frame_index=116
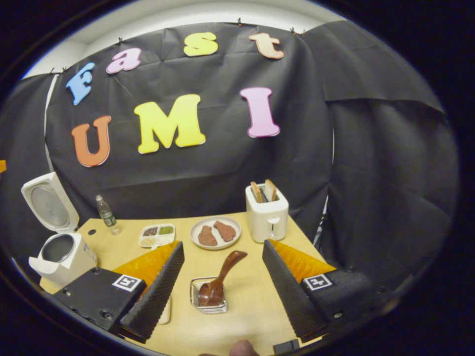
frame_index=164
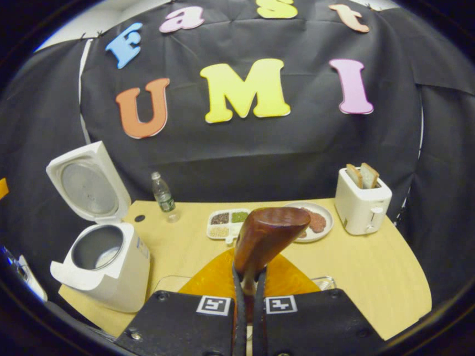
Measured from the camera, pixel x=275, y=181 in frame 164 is 31.3 in away.
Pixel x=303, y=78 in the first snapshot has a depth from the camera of 28.4 in.
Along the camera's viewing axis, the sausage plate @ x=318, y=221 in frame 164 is 21.4 in out.
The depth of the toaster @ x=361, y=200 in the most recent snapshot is 15.5 in.
